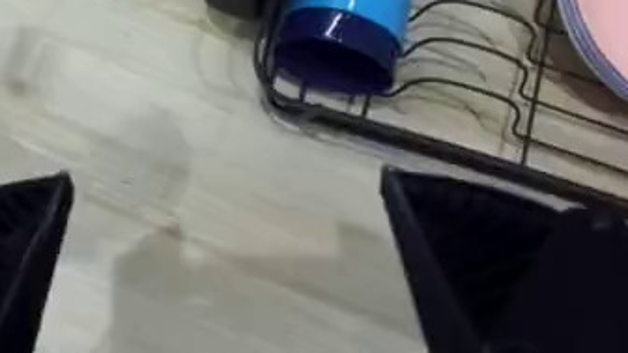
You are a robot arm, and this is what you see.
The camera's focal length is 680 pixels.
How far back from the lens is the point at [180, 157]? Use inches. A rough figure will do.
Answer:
Around 17 in
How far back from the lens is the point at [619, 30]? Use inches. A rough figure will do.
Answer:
Around 19 in
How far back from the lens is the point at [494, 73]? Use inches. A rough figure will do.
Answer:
Around 20 in
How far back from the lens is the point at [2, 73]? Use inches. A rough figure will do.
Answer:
Around 17 in
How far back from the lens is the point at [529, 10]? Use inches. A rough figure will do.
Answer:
Around 20 in
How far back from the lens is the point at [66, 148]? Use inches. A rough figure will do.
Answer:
Around 17 in
